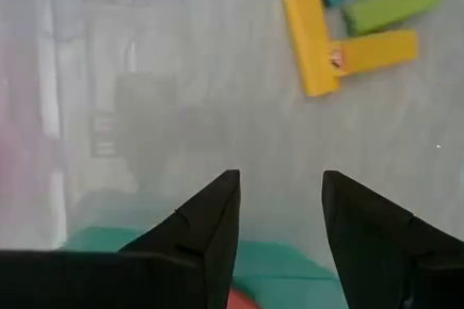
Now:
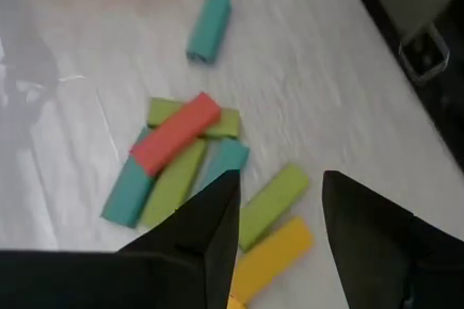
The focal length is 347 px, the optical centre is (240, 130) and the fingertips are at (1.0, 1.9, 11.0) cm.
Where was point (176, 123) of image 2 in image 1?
out of view
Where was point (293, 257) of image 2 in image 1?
[399, 60]
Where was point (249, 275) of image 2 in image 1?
[359, 54]
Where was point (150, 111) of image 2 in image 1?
out of view
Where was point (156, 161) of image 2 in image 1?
out of view
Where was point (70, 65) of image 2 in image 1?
out of view
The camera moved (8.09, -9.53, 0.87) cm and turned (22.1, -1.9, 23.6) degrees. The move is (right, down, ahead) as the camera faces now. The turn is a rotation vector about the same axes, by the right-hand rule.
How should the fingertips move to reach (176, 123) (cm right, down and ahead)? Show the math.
Match in image 1: out of view, so can't triangulate
Depth: about 26.4 cm
Right of the camera = (x - centre x) * depth / focal length = (176 - 240) * 26.4 / 347 = -4.9 cm
Down from the camera = (y - centre y) * depth / focal length = (123 - 130) * 26.4 / 347 = -0.5 cm
Offset = (right, down, depth) - fingertips = (-4.9, -0.5, 26.4) - (1.0, 1.9, 11.0) = (-5.9, -2.4, 15.4) cm
If I closed now, would that point be between the fingertips? no
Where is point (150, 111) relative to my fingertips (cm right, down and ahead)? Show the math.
Match in image 1: out of view, so can't triangulate
Depth: about 28.1 cm
Right of the camera = (x - centre x) * depth / focal length = (150 - 240) * 28.1 / 347 = -7.3 cm
Down from the camera = (y - centre y) * depth / focal length = (111 - 130) * 28.1 / 347 = -1.5 cm
Offset = (right, down, depth) - fingertips = (-7.3, -1.5, 28.1) - (1.0, 1.9, 11.0) = (-8.3, -3.4, 17.1) cm
If I closed now, would that point be between the fingertips? no
